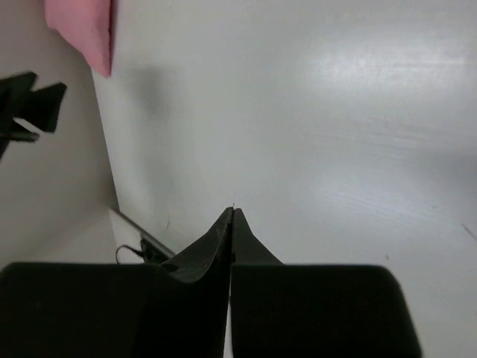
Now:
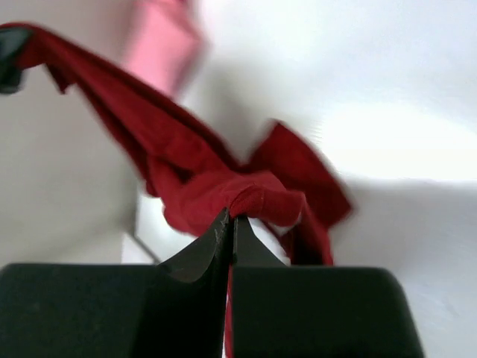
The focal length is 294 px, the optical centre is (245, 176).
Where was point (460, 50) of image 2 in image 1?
out of view
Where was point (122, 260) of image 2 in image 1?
[117, 238]
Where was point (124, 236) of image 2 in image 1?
[110, 212]
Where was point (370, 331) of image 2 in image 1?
on the gripper
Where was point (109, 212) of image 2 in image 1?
[85, 193]
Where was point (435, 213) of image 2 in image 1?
[433, 108]
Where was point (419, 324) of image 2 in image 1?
[428, 260]
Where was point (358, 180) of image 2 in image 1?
[324, 87]
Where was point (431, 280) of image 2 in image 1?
[438, 202]
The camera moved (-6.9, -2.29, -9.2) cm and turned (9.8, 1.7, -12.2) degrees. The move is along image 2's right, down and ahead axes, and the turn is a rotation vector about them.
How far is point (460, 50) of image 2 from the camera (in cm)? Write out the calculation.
In image 1: out of view, so can't triangulate
Depth by eye ≈ 29.1 cm
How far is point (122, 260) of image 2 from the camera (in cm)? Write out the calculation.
In image 1: (117, 238)
Lens distortion: small
Without the rotation = (117, 238) rotated by (-9.8, -1.7, 12.2) degrees = (84, 262)
Disparity in x = 84 − 122 = -38 px
Pixels from centre = 84 − 245 = -161 px
Depth = (focal length × move right − pixels from centre × move ahead) ÷ disparity = (294 × (-6.9) − (-161) × (-9.2)) ÷ (-38) = (-2028.6 − 1481.2) ÷ (-38) = -3509.8 ÷ (-38) = 92.4 cm
